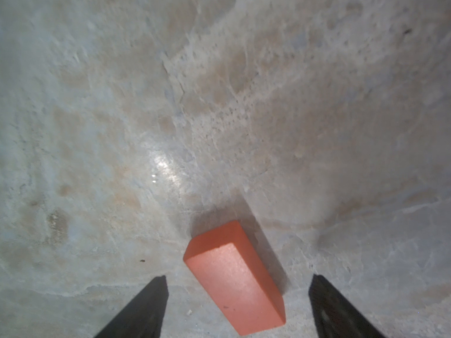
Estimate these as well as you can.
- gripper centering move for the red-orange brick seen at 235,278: Left: 1 millimeter and up: 1 millimeter.
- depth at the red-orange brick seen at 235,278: 97 millimeters.
